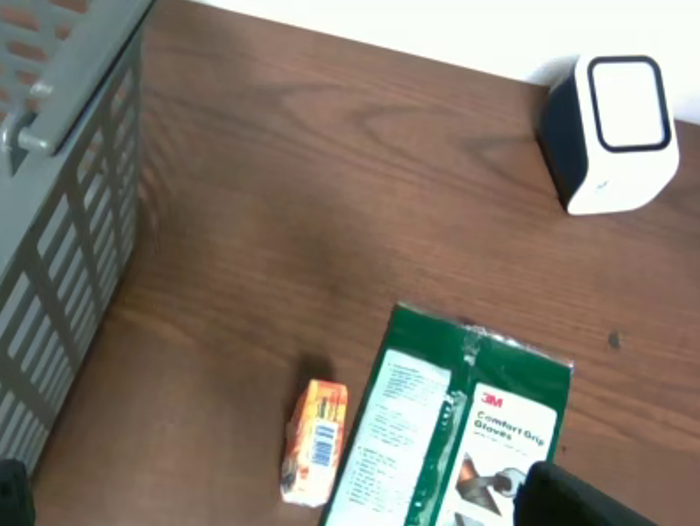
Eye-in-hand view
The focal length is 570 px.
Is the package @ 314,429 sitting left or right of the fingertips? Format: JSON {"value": "right"}
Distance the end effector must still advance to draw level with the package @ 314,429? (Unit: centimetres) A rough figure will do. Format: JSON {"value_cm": 22}
